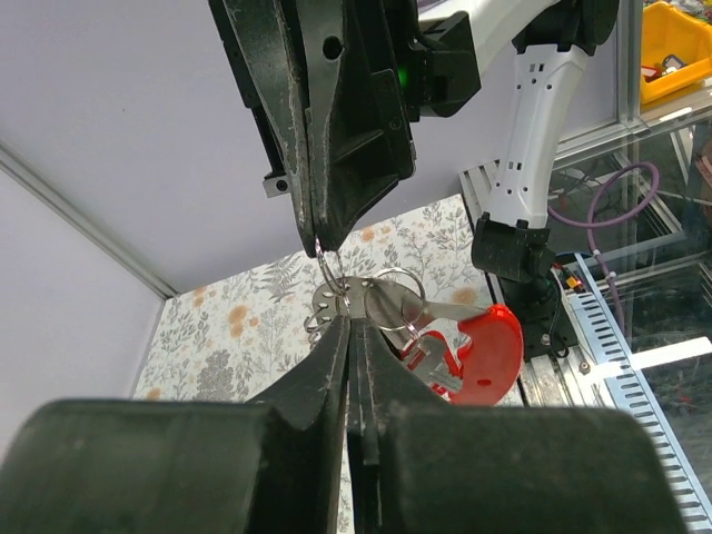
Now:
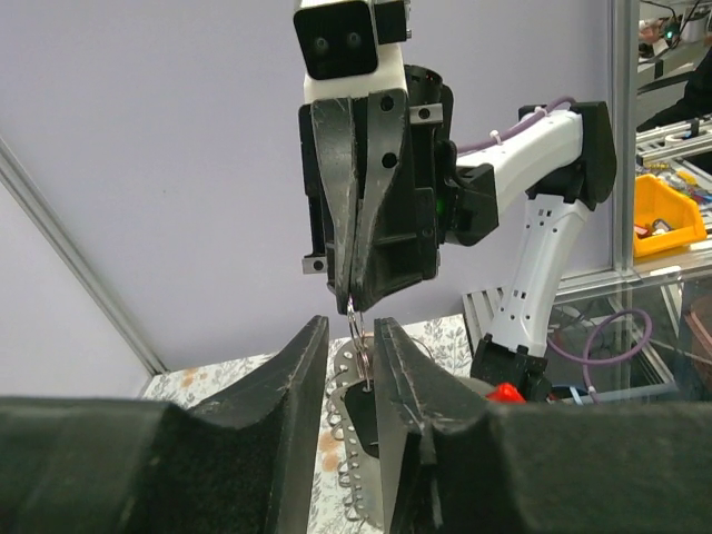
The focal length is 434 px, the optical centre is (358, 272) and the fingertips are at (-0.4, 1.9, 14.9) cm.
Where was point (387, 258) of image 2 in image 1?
[354, 168]
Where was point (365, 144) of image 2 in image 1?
[298, 29]
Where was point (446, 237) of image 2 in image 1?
[421, 112]
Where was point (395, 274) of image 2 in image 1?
[367, 181]
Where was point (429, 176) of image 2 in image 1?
[386, 53]
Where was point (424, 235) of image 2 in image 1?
[392, 128]
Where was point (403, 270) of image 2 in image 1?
[376, 174]
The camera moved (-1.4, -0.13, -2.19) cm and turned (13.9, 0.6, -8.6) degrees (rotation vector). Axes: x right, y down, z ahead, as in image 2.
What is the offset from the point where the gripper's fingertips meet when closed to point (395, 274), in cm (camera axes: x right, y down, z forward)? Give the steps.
Match in image 1: (367, 181)
Lens distortion: small
Corrected for the turn = (367, 181) rotated by (-13.9, -0.6, 8.6) degrees = (368, 289)
Parallax in x = 368 - 395 = -27 px
Pixels from centre = 368 - 358 = 10 px
Depth = (focal length × move right - pixels from centre × move ahead) / parallax = (434 × (-1.4) - 10 × (-2.19)) / (-27) = (-607.6 - (-21.9)) / (-27) = -585.7 / (-27) = 21.7 cm
Right of the camera = (x - centre x) × depth / focal length = (395 - 358) × 21.7 / 434 = 1.8 cm
Down from the camera = (y - centre y) × depth / focal length = (274 - 272) × 21.7 / 434 = 0.1 cm
Offset = (right, down, depth) - fingertips = (1.8, 0.1, 21.7) - (-0.4, 1.9, 14.9) = (2.2, -1.8, 6.8) cm
Between the fingers? no
